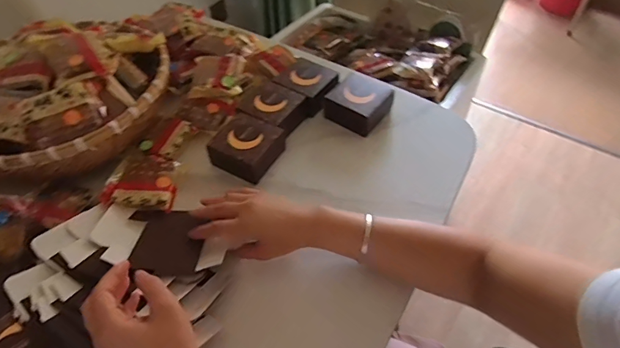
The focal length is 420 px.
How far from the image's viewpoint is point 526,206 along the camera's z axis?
1.450 m

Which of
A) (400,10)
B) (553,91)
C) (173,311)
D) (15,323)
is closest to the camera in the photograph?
(173,311)

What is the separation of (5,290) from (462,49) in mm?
939

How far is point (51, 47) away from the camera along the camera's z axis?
603 millimetres

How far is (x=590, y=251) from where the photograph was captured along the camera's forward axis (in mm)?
1340

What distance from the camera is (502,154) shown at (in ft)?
5.046

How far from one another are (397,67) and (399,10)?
0.203 m

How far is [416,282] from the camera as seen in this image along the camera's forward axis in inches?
19.62

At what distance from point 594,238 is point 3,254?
1539 mm

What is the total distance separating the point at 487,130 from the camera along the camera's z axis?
1637 millimetres

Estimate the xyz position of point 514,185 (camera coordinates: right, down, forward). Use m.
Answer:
(0.721, 0.040, 1.486)

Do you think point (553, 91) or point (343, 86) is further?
point (553, 91)

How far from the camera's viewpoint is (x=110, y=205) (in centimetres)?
57.6

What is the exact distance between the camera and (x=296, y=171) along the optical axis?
65.6 cm

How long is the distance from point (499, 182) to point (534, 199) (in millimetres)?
123

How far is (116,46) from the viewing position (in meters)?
0.656

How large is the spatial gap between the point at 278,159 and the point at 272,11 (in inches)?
41.88

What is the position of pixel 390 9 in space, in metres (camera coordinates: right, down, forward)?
(0.194, -0.398, 1.019)

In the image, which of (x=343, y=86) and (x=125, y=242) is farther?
(x=343, y=86)

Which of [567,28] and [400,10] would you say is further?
[567,28]

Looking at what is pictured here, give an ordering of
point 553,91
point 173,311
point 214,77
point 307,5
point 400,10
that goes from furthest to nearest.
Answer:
1. point 553,91
2. point 307,5
3. point 400,10
4. point 214,77
5. point 173,311

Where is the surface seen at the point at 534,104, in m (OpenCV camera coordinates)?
(0.992, -0.307, 1.867)

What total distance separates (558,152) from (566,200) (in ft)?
0.685
